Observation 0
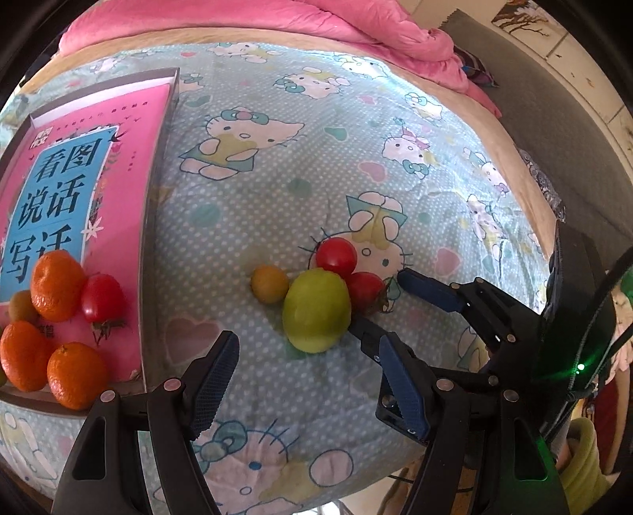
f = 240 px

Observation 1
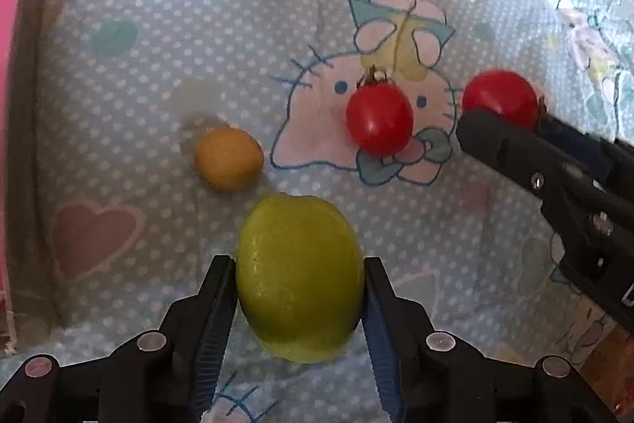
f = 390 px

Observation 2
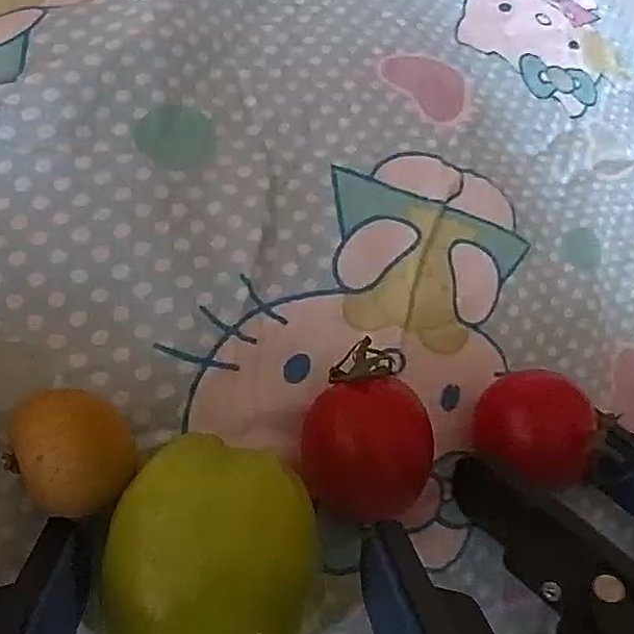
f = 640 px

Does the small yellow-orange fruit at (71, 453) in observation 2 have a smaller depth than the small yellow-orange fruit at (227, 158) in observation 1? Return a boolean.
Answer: True
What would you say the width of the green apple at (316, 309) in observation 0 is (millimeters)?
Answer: ~41 millimeters.
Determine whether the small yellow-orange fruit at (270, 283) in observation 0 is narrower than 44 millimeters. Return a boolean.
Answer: True
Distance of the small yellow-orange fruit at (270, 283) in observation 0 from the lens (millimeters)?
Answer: ~143 millimeters.
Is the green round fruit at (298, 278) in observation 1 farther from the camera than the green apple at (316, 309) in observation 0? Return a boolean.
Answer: False
